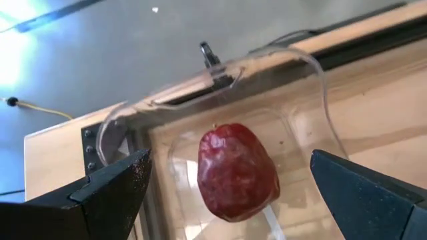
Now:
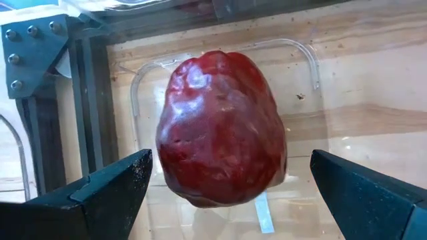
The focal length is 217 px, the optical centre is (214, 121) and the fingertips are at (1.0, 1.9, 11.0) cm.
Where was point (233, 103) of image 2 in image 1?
[240, 151]
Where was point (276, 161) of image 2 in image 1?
[270, 180]
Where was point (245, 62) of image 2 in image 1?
[242, 128]
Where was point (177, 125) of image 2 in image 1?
[211, 169]
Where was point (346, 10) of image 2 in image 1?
[295, 86]
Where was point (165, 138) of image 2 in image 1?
[205, 178]
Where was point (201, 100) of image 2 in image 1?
[222, 153]
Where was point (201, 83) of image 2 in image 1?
[219, 144]
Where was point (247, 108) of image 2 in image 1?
[247, 153]
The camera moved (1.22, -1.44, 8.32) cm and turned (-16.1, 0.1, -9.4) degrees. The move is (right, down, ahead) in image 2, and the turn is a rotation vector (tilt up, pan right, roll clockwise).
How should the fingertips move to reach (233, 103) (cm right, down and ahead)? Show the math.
Same point in image 1: (240, 151)
Lens distortion: small
Without the rotation = (240, 151) rotated by (16.1, -0.1, 9.4) degrees = (239, 94)
Parallax in y = 94 − 103 = -9 px, too small to triangulate
Depth ≈ 9.6 cm
Right of the camera = (x − centre x) × depth ÷ focal length = (233 − 214) × 9.6 ÷ 217 = 0.8 cm
Down from the camera = (y − centre y) × depth ÷ focal length = (103 − 121) × 9.6 ÷ 217 = -0.8 cm
From the fingertips = (right, down, depth) − fingertips = (0.8, -0.8, 9.6) − (1.0, 1.9, 11.0) = (-0.2, -2.7, -1.4) cm
Is that point where the fingertips would close? no
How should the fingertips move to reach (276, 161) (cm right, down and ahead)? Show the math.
Same point in image 1: (270, 180)
Lens distortion: small
Without the rotation = (270, 180) rotated by (16.1, -0.1, 9.4) degrees = (262, 126)
Parallax in y = 126 − 161 = -35 px
Pixels from centre = 126 − 121 = 5 px
Depth = (focal length × move down − pixels from centre × move ahead) ÷ parallax = (217 × (-1.44) − 5 × 8.32) ÷ (-35) = (-312.48 − 41.6) ÷ (-35) = -354.08 ÷ (-35) = 10.1 cm
Right of the camera = (x − centre x) × depth ÷ focal length = (276 − 214) × 10.1 ÷ 217 = 2.9 cm
Down from the camera = (y − centre y) × depth ÷ focal length = (161 − 121) × 10.1 ÷ 217 = 1.9 cm
From the fingertips = (right, down, depth) − fingertips = (2.9, 1.9, 10.1) − (1.0, 1.9, 11.0) = (1.9, 0.0, -0.9) cm
Is that point where the fingertips would close? yes
